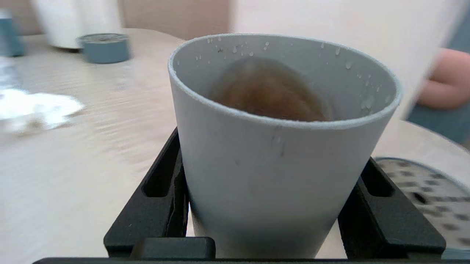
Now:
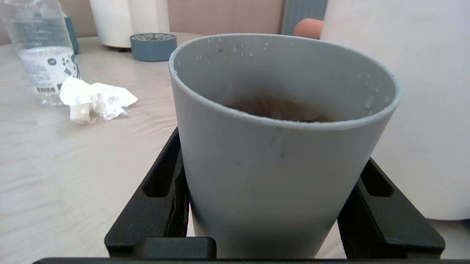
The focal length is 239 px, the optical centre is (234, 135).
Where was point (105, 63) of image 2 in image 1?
[54, 66]
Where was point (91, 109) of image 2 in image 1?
[31, 119]
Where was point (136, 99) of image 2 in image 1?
[80, 106]
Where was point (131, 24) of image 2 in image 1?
[80, 24]
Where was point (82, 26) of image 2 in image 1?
[27, 23]
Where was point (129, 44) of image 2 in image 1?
[79, 45]
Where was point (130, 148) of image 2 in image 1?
[70, 157]
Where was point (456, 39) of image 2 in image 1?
hidden
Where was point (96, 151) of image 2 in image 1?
[35, 161]
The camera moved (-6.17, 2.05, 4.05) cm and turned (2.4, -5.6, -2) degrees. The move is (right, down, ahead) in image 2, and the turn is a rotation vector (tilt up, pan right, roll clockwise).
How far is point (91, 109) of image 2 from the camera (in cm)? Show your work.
Match in image 1: (31, 119)
Lens distortion: small
Corrected for the turn = (31, 119) rotated by (-2.4, 5.6, 2) degrees = (69, 124)
Disparity in x = 69 - 91 = -22 px
Pixels from centre = 69 - 234 = -165 px
Depth = (focal length * move right - pixels from centre * move ahead) / disparity = (239 * (-6.17) - (-165) * 4.05) / (-22) = (-1474.63 - (-668.25)) / (-22) = -806.38 / (-22) = 36.7 cm
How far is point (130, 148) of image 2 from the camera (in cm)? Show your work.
Match in image 1: (70, 157)
Lens distortion: small
Corrected for the turn = (70, 157) rotated by (-2.4, 5.6, 2) degrees = (101, 161)
Disparity in x = 101 - 130 = -29 px
Pixels from centre = 101 - 234 = -133 px
Depth = (focal length * move right - pixels from centre * move ahead) / disparity = (239 * (-6.17) - (-133) * 4.05) / (-29) = (-1474.63 - (-538.65)) / (-29) = -935.98 / (-29) = 32.3 cm
